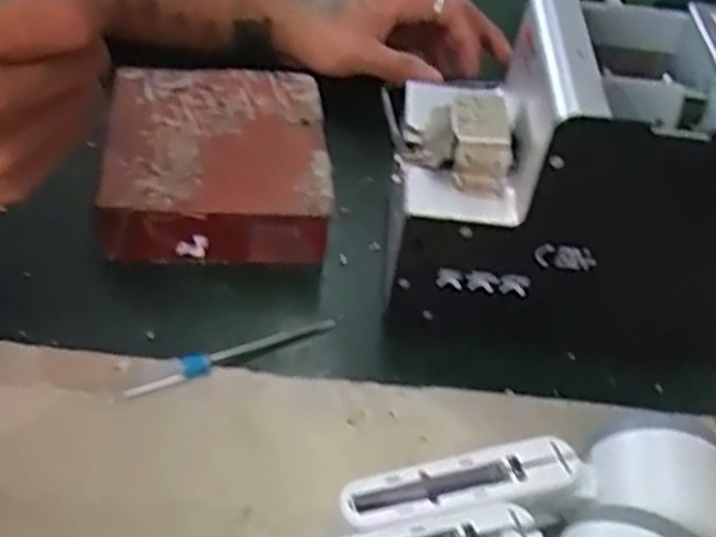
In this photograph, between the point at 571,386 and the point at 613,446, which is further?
the point at 571,386

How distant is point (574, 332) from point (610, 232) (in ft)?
0.211

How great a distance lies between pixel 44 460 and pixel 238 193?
0.177 metres

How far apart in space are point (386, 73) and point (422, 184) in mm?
186

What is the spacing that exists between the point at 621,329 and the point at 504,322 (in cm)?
5.8

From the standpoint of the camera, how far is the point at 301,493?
39.7cm

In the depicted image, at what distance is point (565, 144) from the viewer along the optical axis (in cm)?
38.9

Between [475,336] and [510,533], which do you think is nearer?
[510,533]

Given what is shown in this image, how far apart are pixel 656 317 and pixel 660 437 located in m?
0.088

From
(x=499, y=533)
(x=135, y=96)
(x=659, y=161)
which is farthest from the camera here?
(x=135, y=96)

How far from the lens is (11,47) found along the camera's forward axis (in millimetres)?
294

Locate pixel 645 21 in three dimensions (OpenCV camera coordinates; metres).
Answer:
(0.154, -0.132, 0.479)

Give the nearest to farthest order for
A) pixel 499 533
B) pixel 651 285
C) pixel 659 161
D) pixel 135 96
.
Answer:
pixel 499 533
pixel 659 161
pixel 651 285
pixel 135 96

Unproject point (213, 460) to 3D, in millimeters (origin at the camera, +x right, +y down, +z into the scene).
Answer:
(-66, 88, 393)

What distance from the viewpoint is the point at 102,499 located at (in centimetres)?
37.0

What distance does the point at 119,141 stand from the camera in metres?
0.494

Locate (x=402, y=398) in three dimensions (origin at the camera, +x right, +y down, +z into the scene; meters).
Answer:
(0.022, 0.065, 0.440)

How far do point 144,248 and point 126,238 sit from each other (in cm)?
1.1

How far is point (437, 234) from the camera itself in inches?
16.93

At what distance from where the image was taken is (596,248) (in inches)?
16.84

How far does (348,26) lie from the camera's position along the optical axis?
23.29 inches

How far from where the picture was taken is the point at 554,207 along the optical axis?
16.23 inches

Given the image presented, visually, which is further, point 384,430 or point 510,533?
point 384,430
